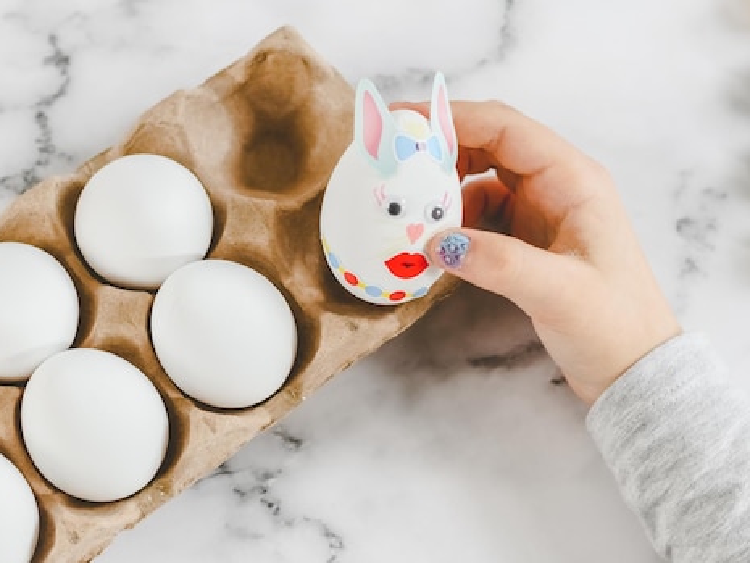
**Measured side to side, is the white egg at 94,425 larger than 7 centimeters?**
no

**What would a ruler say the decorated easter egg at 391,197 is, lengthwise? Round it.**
7 centimeters

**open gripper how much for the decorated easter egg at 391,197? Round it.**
4 centimeters

